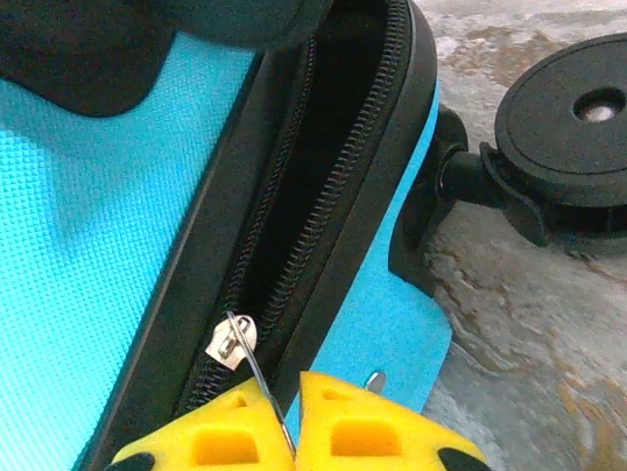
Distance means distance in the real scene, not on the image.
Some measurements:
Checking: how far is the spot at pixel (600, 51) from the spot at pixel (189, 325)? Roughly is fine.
It comes to 0.14 metres.
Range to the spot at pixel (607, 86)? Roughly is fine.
Close to 0.13 metres.
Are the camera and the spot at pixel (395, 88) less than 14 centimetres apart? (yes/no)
Yes.
